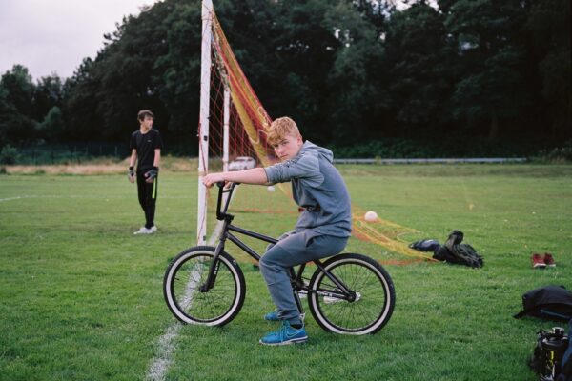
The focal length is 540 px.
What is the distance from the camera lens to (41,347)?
4.15 m

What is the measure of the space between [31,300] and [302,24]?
5838 centimetres

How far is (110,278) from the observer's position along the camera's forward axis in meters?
6.47

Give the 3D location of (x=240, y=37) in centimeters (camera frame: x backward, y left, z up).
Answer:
(-5450, 461, 1556)

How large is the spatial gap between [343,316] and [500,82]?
51.0 metres

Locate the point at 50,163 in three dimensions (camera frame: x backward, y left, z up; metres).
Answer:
(-43.62, 19.21, 2.21)

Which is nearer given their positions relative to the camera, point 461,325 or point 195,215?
point 461,325

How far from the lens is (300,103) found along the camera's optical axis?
57.4 meters

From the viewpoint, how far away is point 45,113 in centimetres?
7000

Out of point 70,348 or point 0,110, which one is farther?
point 0,110

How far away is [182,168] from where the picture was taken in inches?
1463

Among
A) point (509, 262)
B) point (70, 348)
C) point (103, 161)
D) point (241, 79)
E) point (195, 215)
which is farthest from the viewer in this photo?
point (103, 161)

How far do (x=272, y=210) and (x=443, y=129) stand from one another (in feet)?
154

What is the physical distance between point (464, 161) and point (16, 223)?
38183 millimetres

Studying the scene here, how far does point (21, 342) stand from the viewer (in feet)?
13.9

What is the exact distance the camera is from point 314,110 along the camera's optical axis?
57844 millimetres

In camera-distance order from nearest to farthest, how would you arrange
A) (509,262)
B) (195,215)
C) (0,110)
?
(509,262) < (195,215) < (0,110)

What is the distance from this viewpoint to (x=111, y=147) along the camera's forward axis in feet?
186

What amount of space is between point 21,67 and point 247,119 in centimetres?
7286

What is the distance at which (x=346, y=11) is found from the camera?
57.2 meters

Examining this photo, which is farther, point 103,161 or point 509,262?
point 103,161

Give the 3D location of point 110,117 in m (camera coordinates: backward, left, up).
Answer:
(-58.66, 19.25, 7.98)

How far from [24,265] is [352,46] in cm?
5293
